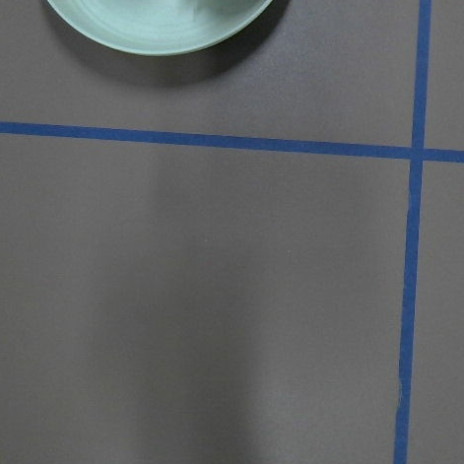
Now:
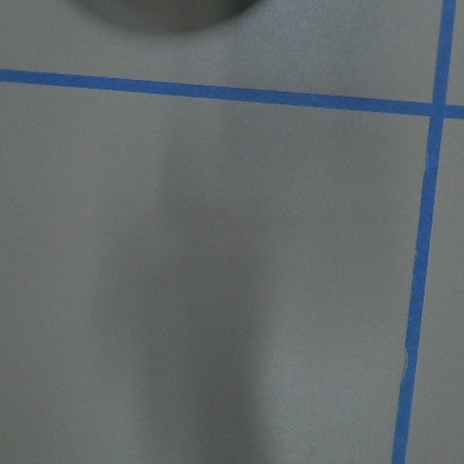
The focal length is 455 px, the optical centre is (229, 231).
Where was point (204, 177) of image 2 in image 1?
[201, 220]
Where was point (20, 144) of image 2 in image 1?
[24, 192]
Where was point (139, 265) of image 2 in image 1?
[139, 306]
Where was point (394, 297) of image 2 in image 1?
[385, 330]
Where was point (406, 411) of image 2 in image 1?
[402, 442]
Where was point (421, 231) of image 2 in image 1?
[407, 266]
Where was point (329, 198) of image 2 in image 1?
[320, 237]
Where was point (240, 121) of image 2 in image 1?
[234, 167]
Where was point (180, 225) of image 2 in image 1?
[179, 265]
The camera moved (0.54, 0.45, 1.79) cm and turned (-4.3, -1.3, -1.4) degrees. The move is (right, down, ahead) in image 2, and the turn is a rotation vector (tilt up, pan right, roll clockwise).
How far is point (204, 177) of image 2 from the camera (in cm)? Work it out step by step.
Same point in image 1: (201, 220)
Lens distortion: small
Corrected for the turn = (201, 220) rotated by (4.3, 1.3, 1.4) degrees = (212, 185)
Disparity in x = 212 - 204 = 8 px, too small to triangulate
Depth ≈ 36.3 cm
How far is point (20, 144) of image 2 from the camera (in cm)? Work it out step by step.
Same point in image 1: (24, 192)
Lens distortion: small
Corrected for the turn = (24, 192) rotated by (4.3, 1.3, 1.4) degrees = (36, 153)
Disparity in x = 36 - 20 = 16 px
Pixels from centre = 36 - 229 = -193 px
Depth = (focal length × move right - pixels from centre × move ahead) / disparity = (455 × 0.54 - (-193) × 1.79) / 16 = (245.7 - (-345.47)) / 16 = 591.17 / 16 = 36.9 cm
